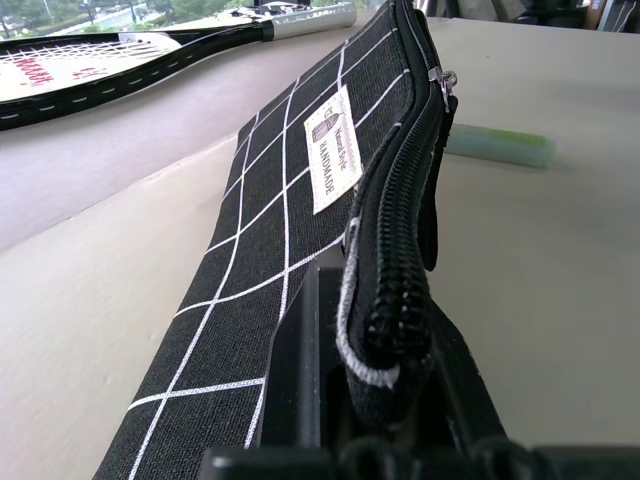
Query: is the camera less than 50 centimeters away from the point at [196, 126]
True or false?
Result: true
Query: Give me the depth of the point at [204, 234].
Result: 19.6 centimeters
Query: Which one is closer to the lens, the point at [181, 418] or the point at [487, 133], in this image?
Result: the point at [181, 418]
